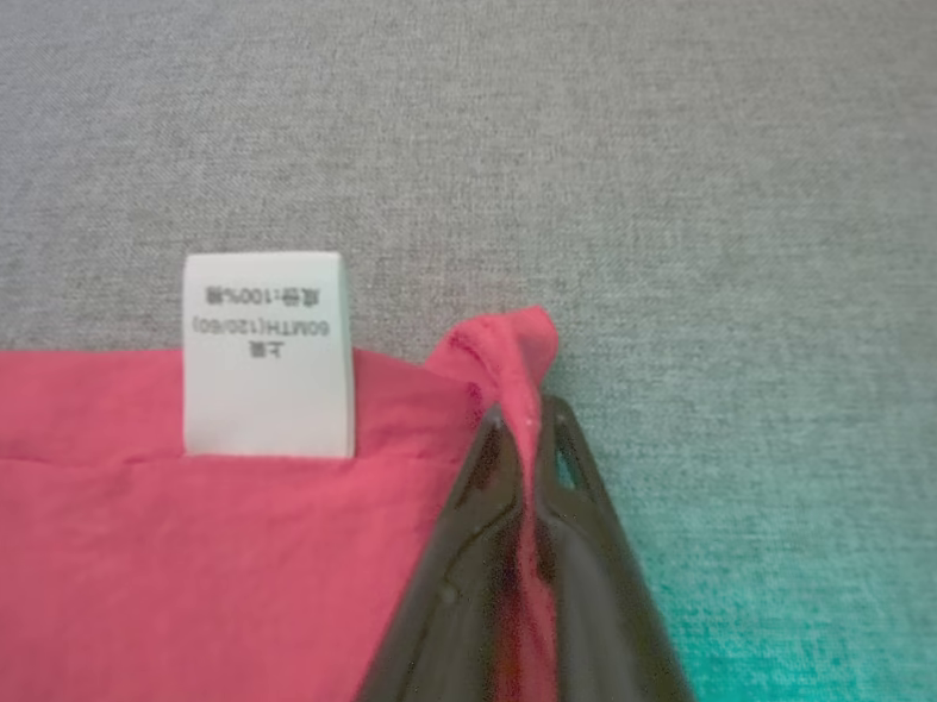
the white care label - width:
2.6 cm
